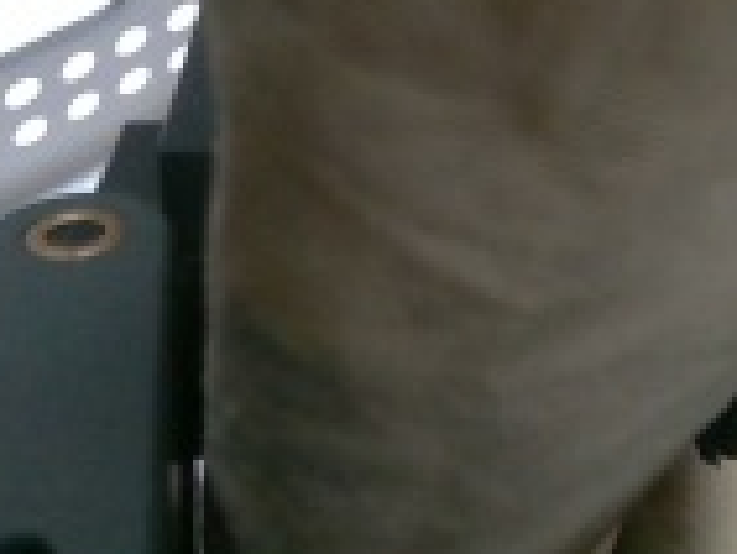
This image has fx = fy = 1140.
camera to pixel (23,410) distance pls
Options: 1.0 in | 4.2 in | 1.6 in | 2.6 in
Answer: 2.6 in
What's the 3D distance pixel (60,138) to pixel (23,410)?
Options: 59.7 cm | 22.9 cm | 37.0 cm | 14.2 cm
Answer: 22.9 cm
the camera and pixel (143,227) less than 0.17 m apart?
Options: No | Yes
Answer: Yes
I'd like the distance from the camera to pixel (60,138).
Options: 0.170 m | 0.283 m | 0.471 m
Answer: 0.283 m
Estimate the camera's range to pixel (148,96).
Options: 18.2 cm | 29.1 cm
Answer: 29.1 cm
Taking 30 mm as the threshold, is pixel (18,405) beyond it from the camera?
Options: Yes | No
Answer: Yes
